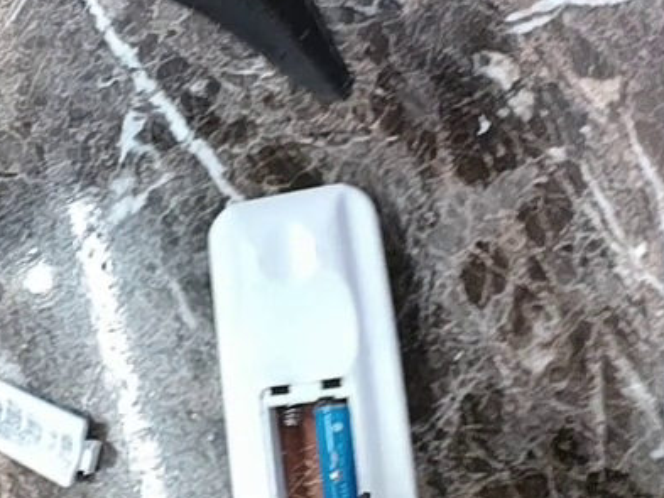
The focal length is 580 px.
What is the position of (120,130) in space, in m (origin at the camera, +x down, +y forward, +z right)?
(-0.043, 0.197, -0.076)

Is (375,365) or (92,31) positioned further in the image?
(92,31)

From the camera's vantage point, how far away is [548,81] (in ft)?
0.591

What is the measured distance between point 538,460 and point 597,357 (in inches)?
1.34

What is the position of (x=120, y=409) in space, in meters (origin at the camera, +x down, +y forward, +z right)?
(0.052, 0.171, -0.066)

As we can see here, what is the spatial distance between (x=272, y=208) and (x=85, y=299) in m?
0.075

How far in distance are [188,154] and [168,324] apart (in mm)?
58

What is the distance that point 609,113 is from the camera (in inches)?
6.87

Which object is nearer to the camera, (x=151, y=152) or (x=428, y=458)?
(x=428, y=458)

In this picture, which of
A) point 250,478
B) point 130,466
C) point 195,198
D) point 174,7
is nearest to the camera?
point 250,478

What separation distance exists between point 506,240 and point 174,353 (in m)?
0.107

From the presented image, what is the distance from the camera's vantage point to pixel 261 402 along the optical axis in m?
0.146

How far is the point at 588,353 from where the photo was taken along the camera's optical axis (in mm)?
158

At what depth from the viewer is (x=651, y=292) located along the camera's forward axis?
159mm

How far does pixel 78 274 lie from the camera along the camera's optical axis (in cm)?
18.5

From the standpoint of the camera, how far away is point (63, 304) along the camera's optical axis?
18.3cm

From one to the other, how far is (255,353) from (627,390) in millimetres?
109

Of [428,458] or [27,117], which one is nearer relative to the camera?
[428,458]

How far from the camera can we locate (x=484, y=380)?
0.160 m

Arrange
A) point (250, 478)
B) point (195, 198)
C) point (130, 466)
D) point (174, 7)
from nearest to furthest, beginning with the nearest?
1. point (250, 478)
2. point (130, 466)
3. point (195, 198)
4. point (174, 7)

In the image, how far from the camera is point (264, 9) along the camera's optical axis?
0.098 metres

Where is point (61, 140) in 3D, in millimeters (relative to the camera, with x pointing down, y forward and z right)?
(-42, 200, -102)

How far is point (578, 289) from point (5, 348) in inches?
7.57
